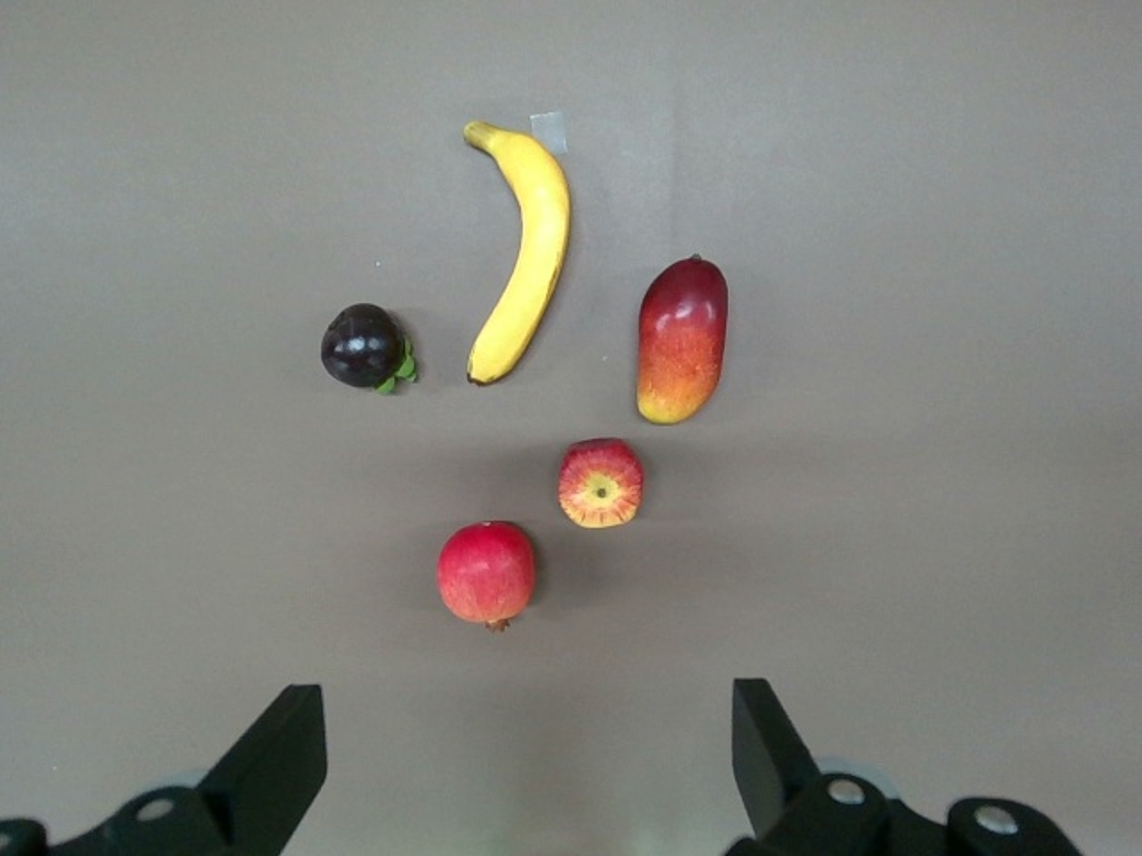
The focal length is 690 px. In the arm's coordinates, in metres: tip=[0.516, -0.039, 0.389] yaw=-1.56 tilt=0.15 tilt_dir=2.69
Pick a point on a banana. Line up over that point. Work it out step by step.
Banana: at (523, 248)
Going straight down, the gripper lands at: (596, 404)
Error right in the image ≈ -0.050 m
Error up in the image ≈ 0.121 m
Image right, in the arm's axes = (cos(yaw), sin(yaw)) = (cos(-1.56), sin(-1.56)) = (0.011, -1.000)
Image up, in the arm's axes = (-sin(yaw), cos(yaw)) = (1.000, 0.011)
Move = error right × image right + error up × image up = -0.050 × (0.011, -1.000) + 0.121 × (1.000, 0.011) = (0.120, 0.051) m
Target = tip + move = (0.516, -0.039) + (0.120, 0.051) = (0.636, 0.012) m
Length of the move = √(0.120² + 0.051²) = 0.130 m
Lined up already (within 0.02 m)? 0.130 ≥ 0.02, so no
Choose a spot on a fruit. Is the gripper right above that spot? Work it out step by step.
Fruit: at (486, 573)
Going straight down, the gripper lands at: (596, 404)
Error right in the image ≈ -0.081 m
Error up in the image ≈ -0.114 m
Image right, in the arm's axes = (cos(yaw), sin(yaw)) = (cos(-1.56), sin(-1.56)) = (0.011, -1.000)
Image up, in the arm's axes = (-sin(yaw), cos(yaw)) = (1.000, 0.011)
Move = error right × image right + error up × image up = -0.081 × (0.011, -1.000) + (-0.114) × (1.000, 0.011) = (-0.115, 0.080) m
Target = tip + move = (0.516, -0.039) + (-0.115, 0.080) = (0.401, 0.041) m
Length of the move = √((-0.115)² + 0.080²) = 0.140 m
Lined up (within 0.02 m)? 0.140 ≥ 0.02, so no
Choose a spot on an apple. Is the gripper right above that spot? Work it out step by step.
Apple: at (600, 482)
Going straight down, the gripper lands at: (596, 404)
Error right in the image ≈ 0.004 m
Error up in the image ≈ -0.047 m
Image right, in the arm's axes = (cos(yaw), sin(yaw)) = (cos(-1.56), sin(-1.56)) = (0.011, -1.000)
Image up, in the arm's axes = (-sin(yaw), cos(yaw)) = (1.000, 0.011)
Move = error right × image right + error up × image up = 0.004 × (0.011, -1.000) + (-0.047) × (1.000, 0.011) = (-0.047, -0.005) m
Target = tip + move = (0.516, -0.039) + (-0.047, -0.005) = (0.469, -0.044) m
Length of the move = √((-0.047)² + (-0.005)²) = 0.047 m
Lined up (within 0.02 m)? 0.047 ≥ 0.02, so no
